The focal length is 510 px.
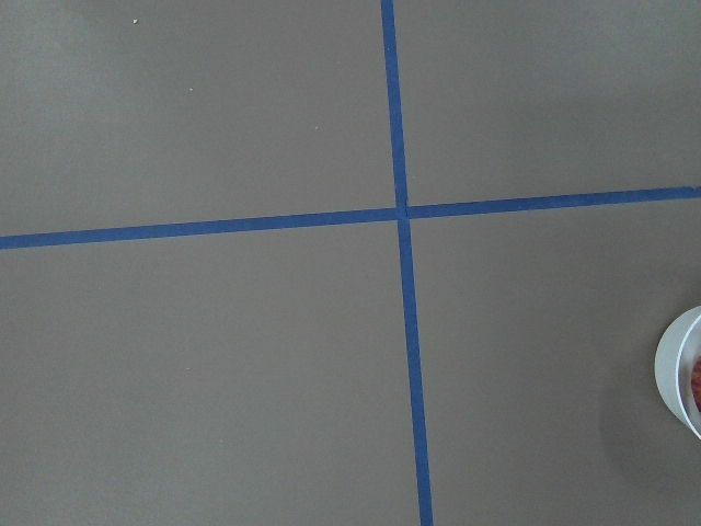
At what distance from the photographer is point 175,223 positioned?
1.313 feet

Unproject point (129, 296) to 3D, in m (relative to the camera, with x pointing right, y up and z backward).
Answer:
(-0.173, -0.024, -0.397)

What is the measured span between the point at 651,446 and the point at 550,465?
0.081 metres

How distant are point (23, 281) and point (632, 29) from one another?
523 mm

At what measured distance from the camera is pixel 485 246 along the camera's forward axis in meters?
0.401

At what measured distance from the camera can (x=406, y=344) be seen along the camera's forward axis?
39.8 cm

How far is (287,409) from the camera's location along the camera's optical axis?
395 millimetres

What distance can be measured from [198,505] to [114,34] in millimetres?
377

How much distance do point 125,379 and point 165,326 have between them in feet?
0.170

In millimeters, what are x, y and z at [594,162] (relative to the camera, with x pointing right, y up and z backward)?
(193, 82, -404)

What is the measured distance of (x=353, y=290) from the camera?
0.399 metres

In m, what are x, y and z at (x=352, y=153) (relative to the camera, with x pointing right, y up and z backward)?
(0.001, 0.089, -0.403)

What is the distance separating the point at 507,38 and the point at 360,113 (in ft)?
0.433

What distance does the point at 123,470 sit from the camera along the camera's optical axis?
393 millimetres

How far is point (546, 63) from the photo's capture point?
16.01 inches

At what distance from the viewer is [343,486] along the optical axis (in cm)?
39.4

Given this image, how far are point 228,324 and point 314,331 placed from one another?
2.66 inches

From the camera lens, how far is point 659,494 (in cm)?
39.7
